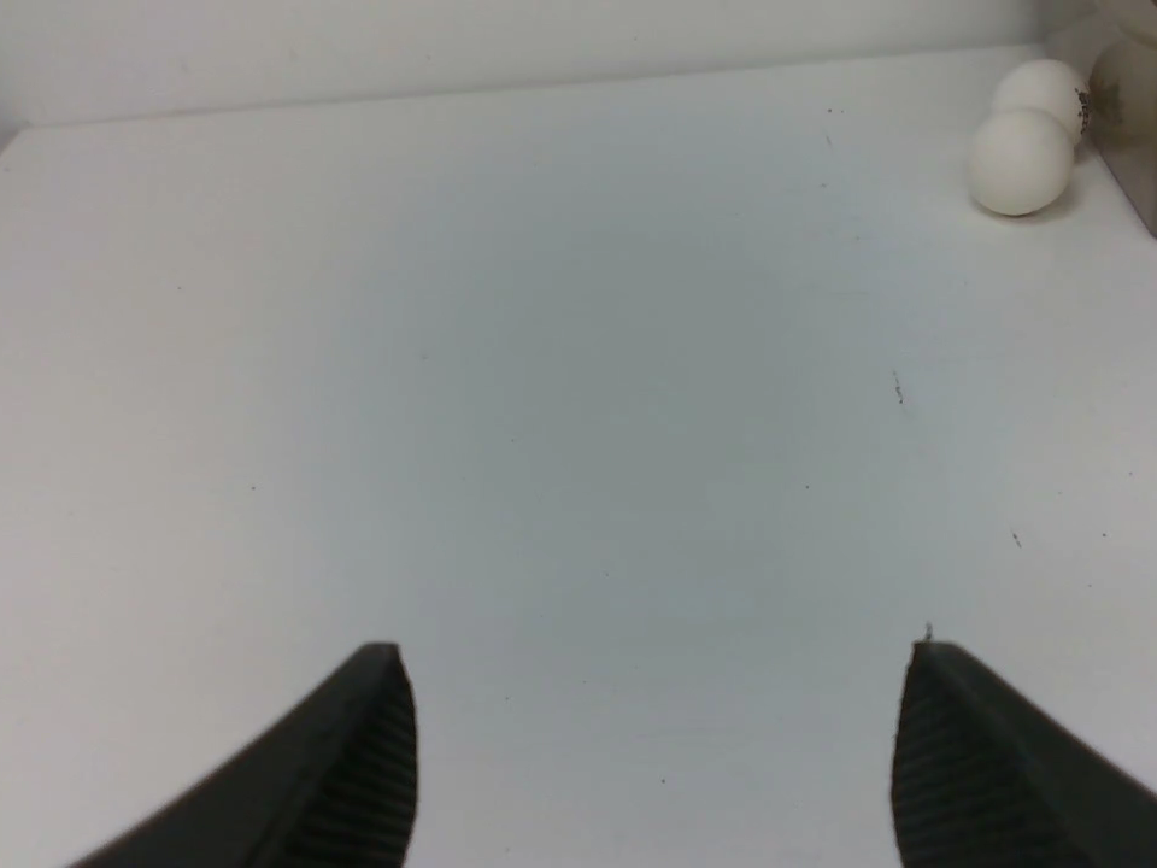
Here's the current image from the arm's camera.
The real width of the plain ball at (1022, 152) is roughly 3.8 centimetres.
